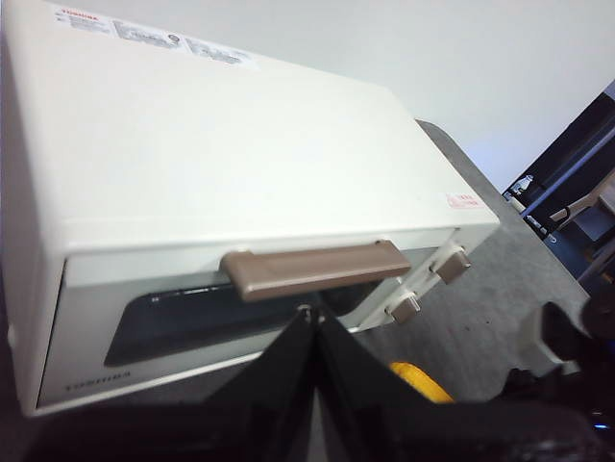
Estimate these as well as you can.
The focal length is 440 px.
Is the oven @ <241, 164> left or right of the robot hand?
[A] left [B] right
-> A
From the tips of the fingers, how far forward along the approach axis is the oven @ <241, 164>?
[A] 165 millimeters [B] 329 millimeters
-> A
